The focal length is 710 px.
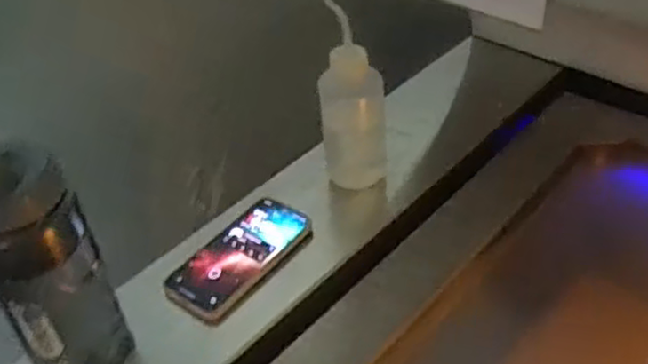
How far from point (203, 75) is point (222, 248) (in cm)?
71.9

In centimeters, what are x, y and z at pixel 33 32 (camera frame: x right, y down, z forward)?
(-44.1, -22.8, 109.1)

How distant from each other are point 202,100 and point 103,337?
2.749ft

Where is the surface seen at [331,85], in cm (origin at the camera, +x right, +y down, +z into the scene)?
(0.8, -10.3, 75.4)

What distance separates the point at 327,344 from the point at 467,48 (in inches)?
21.96

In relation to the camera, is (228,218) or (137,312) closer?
(137,312)

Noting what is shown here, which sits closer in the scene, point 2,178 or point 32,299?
point 2,178

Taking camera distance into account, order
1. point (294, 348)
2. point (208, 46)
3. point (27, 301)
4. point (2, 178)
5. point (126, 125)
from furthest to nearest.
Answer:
point (208, 46) → point (126, 125) → point (294, 348) → point (27, 301) → point (2, 178)

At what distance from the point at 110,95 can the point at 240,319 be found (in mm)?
588

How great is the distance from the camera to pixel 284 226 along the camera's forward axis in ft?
2.54

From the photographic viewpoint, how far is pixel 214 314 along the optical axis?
69.9cm

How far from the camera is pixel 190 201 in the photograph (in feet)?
4.94

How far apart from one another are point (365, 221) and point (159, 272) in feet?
0.81

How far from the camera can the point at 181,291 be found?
0.73 m

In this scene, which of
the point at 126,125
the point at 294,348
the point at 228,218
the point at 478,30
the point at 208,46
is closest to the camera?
the point at 294,348

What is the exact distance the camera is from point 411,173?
1.12 m

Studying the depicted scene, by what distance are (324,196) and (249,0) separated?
69.8 cm

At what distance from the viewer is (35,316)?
59.1 centimetres

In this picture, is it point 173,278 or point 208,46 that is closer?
point 173,278

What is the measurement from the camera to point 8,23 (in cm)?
104.9

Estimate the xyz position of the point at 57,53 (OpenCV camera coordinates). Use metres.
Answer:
(-0.407, -0.197, 1.097)

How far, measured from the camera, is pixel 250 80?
149.0cm

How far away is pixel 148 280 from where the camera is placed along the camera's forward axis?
2.408 feet
